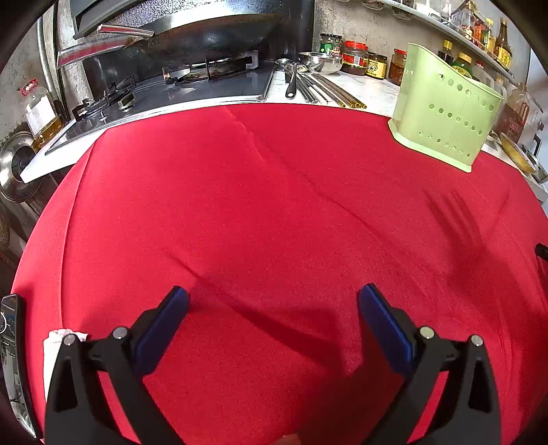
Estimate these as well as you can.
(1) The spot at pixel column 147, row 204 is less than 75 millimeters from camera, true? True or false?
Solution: false
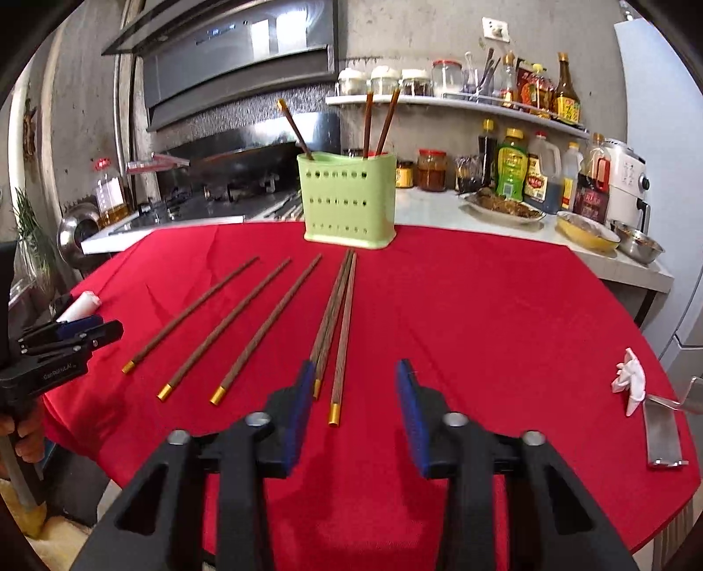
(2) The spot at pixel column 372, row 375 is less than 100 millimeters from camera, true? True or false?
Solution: false
